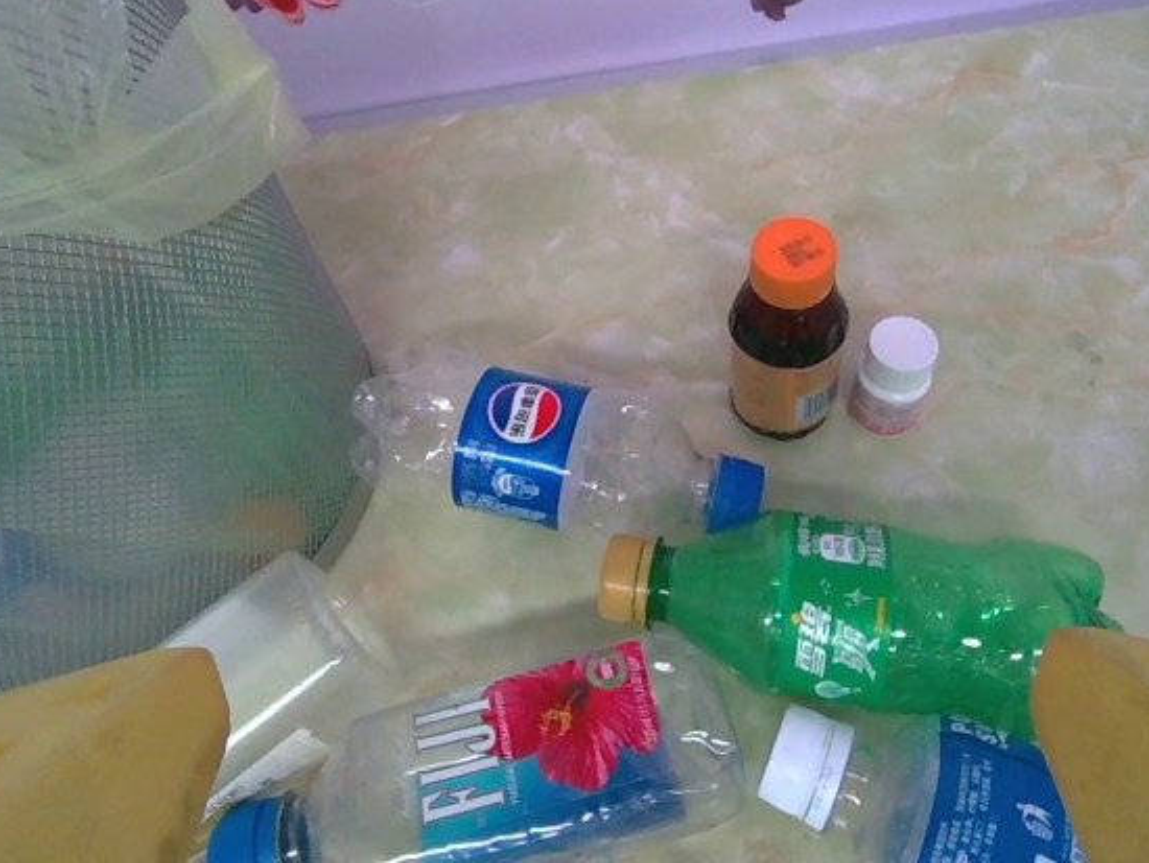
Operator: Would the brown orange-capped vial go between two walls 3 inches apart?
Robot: yes
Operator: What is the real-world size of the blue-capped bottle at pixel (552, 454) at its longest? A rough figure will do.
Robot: 6 inches
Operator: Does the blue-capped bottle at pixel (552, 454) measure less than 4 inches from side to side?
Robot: yes
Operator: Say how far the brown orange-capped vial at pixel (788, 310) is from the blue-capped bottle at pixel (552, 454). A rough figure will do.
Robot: 4 inches
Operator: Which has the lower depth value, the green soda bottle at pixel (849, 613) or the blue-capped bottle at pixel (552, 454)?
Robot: the green soda bottle
